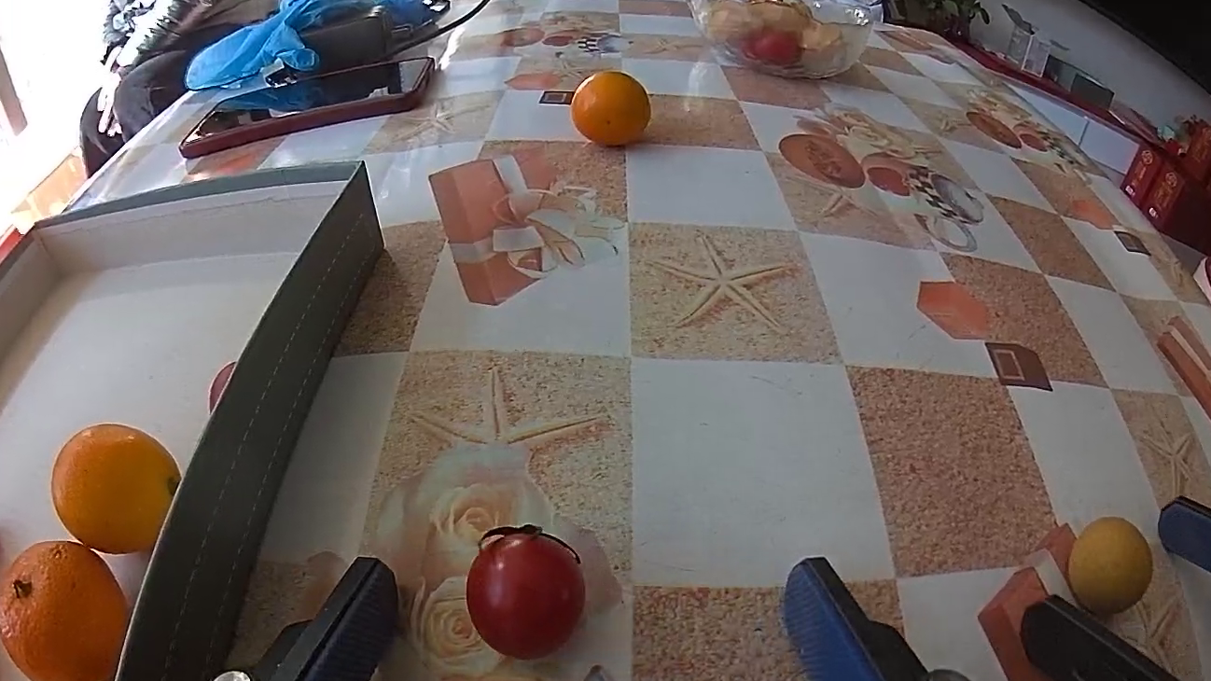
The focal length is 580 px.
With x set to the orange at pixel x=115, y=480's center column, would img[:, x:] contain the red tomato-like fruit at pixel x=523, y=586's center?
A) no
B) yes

B

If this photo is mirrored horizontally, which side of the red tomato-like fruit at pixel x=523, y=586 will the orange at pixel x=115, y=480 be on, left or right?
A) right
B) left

A

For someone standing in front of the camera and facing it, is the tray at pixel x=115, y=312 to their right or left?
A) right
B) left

A

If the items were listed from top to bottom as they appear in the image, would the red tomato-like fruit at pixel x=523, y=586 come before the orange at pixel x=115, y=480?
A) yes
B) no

B

